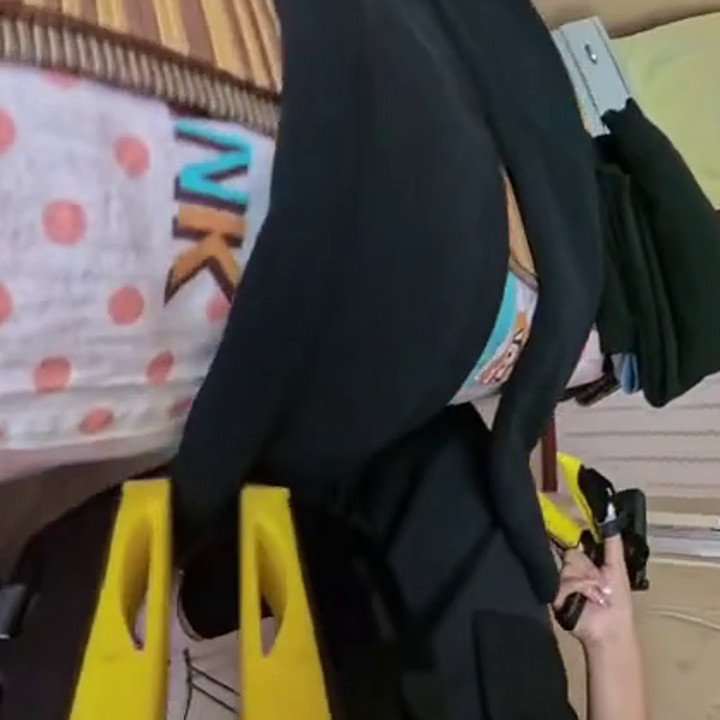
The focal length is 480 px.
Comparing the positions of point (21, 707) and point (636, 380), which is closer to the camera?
point (21, 707)

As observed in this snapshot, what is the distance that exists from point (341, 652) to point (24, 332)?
0.090 meters

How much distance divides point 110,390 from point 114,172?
0.177ft

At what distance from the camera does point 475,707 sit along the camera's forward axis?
0.369 meters

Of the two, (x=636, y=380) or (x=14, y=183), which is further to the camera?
(x=636, y=380)

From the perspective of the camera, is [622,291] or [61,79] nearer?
[61,79]

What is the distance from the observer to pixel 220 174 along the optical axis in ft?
0.407

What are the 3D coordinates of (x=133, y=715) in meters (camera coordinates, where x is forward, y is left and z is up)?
(0.052, 0.030, -0.050)

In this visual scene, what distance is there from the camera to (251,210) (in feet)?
0.442

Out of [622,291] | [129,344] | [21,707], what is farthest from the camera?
[622,291]

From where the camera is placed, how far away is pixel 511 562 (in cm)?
46.8

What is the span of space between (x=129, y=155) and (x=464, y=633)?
461 millimetres

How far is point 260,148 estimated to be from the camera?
0.444 feet

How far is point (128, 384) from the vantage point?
118 mm

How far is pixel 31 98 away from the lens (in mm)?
80

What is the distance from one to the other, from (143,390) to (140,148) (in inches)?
2.48

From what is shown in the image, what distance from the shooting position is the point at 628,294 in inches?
29.51

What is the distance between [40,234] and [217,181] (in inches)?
1.97

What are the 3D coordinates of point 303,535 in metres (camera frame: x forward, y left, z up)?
(0.101, 0.011, -0.037)

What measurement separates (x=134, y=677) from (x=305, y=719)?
0.028 m

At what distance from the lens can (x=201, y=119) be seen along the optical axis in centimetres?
11.8

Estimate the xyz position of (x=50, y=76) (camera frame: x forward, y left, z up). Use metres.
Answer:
(0.084, 0.058, 0.065)

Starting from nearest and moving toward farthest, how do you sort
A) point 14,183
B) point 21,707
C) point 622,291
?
point 21,707 < point 14,183 < point 622,291
